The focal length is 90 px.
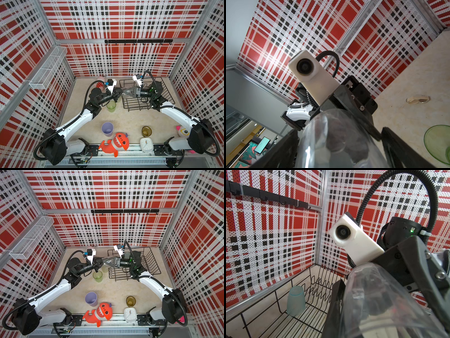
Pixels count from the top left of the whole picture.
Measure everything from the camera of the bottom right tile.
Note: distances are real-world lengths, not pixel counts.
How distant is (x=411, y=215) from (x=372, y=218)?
0.706ft

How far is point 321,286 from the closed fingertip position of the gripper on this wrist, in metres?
0.565

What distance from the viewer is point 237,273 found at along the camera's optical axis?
45.2 cm

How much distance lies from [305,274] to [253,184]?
530 mm

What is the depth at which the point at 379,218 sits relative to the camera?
601mm

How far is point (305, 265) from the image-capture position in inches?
32.05

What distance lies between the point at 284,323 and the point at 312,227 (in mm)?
581

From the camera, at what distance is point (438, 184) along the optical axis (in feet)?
1.462

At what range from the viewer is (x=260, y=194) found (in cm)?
38.0

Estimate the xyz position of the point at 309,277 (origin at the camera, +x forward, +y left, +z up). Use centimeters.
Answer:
(69.7, 20.5, -15.5)

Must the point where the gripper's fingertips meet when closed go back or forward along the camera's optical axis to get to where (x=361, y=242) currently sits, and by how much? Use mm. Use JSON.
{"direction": "forward", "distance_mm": 34}

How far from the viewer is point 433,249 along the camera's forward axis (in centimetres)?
51.3

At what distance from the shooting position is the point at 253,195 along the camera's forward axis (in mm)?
364

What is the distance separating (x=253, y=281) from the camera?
0.521 metres

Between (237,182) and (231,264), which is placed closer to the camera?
(237,182)

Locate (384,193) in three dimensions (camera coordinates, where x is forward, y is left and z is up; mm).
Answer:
(557, -281, 344)

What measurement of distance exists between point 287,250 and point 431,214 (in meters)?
0.687

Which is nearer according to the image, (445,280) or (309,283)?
(445,280)

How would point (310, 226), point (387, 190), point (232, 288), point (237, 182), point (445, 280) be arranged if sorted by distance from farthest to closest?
point (310, 226), point (387, 190), point (232, 288), point (237, 182), point (445, 280)

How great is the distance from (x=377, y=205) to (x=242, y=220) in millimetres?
684

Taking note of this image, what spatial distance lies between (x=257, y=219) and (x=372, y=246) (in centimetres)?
53.1

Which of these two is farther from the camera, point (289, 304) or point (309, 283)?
point (309, 283)

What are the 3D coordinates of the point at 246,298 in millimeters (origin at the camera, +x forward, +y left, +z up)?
(496, 456, -210)

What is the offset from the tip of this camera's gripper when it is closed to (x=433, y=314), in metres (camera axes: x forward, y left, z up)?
(-0.038, -0.056, 0.015)

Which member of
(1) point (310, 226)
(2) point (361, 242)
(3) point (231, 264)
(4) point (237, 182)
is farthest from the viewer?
(1) point (310, 226)

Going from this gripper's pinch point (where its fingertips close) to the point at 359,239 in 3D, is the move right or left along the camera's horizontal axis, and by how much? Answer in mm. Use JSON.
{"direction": "right", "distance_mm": 27}

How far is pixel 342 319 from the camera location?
70 millimetres
